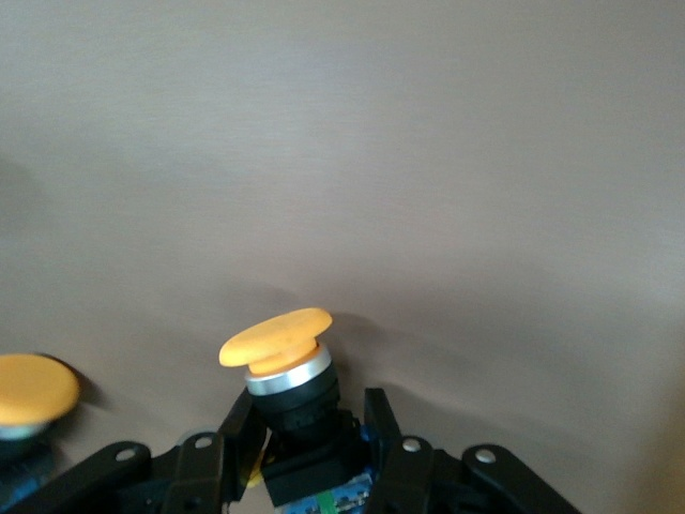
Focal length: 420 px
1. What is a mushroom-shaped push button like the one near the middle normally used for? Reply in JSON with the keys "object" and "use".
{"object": "mushroom-shaped push button", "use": "pressed by hand to trigger or stop something"}
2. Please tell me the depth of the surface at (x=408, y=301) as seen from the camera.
16.6 cm
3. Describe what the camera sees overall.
Most of the view is a plain, greyish surface with soft shadows. Along the bottom are black parts with a bit of blue circuitry, and two rounded yellow caps with silvery collars stick up there, one near the middle and one cut off at the left edge.
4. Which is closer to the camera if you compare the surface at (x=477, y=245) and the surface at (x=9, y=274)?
The surface at (x=477, y=245)
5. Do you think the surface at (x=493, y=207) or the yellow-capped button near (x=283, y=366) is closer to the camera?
The yellow-capped button near (x=283, y=366)
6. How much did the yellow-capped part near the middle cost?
Can't tell from the photo.
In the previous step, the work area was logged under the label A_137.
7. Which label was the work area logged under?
The work area was logged under the label A_137.
